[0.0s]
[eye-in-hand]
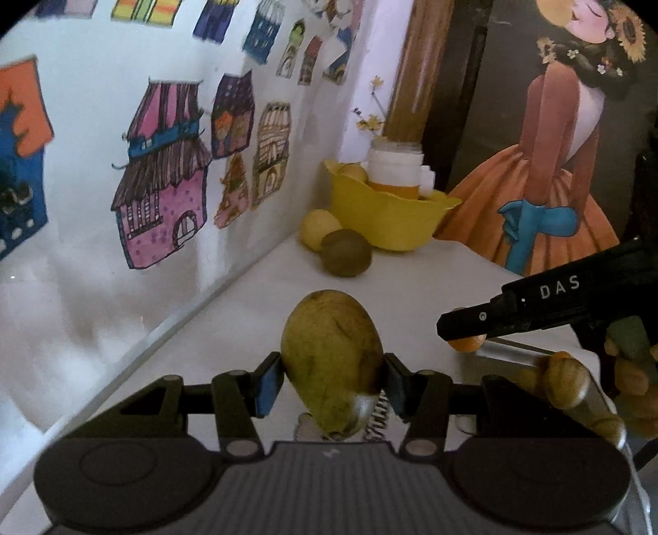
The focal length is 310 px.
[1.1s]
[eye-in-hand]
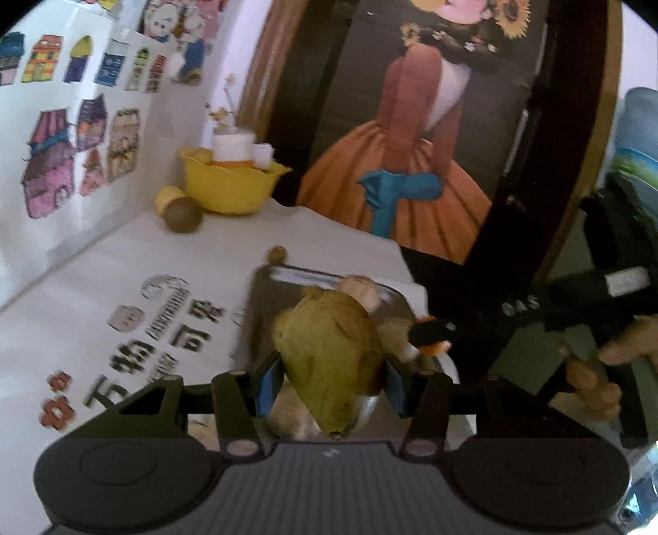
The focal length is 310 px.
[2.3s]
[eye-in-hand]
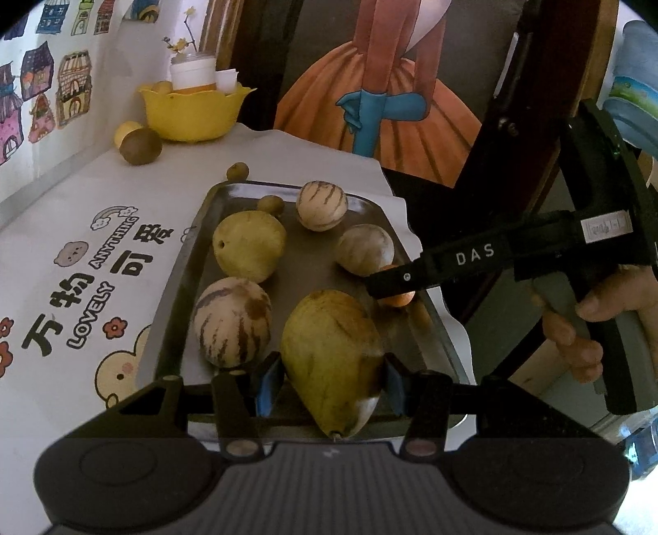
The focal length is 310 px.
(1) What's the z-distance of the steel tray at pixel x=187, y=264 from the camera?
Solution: about 21.3 cm
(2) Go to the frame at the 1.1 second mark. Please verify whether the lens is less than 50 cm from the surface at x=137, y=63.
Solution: yes
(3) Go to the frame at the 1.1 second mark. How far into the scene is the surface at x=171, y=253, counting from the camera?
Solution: about 36.7 cm
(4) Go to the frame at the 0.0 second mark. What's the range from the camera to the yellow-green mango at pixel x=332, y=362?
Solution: about 12.6 cm
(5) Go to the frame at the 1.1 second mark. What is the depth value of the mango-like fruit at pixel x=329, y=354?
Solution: about 12.7 cm
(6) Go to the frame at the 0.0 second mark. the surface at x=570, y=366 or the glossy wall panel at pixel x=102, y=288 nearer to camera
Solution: the glossy wall panel at pixel x=102, y=288
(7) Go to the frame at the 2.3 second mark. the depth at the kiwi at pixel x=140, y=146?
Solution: about 33.1 cm
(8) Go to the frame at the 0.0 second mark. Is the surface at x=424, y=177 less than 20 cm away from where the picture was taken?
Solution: no
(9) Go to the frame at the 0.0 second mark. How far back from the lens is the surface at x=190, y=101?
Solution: about 14.3 cm
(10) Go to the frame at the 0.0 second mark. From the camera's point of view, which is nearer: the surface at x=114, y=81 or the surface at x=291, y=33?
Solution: the surface at x=114, y=81
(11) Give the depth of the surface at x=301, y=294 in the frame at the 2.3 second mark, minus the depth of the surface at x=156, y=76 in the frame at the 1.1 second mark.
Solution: -7.6 cm
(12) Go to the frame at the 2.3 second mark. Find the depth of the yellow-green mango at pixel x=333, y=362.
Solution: about 12.5 cm
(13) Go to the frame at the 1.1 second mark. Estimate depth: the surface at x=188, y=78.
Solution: about 41.0 cm
